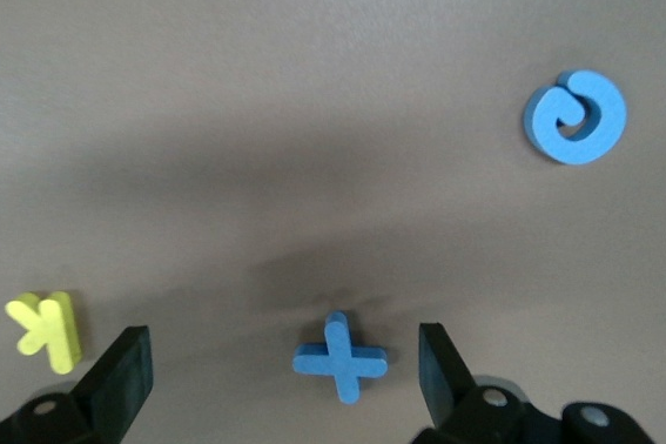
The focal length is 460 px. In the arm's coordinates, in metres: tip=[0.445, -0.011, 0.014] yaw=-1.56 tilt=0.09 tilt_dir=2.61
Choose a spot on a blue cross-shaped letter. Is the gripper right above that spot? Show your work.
Blue cross-shaped letter: at (335, 358)
Spot straight below the gripper: (291, 304)
Gap right in the picture ~ 0.018 m
Gap up in the picture ~ -0.020 m
Picture right, in the arm's axes = (cos(yaw), sin(yaw)) = (cos(-1.56), sin(-1.56)) = (0.011, -1.000)
Picture up, in the arm's axes = (-sin(yaw), cos(yaw)) = (1.000, 0.011)
Move = gap right * picture right + gap up * picture up = 0.018 * (0.011, -1.000) + (-0.020) * (1.000, 0.011) = (-0.020, -0.018) m
Target = tip + move = (0.445, -0.011) + (-0.020, -0.018) = (0.425, -0.029) m
Distance to move = sqrt((-0.020)**2 + (-0.018)**2) = 0.027 m
Lined up (within 0.02 m)? 0.027 >= 0.02, so no
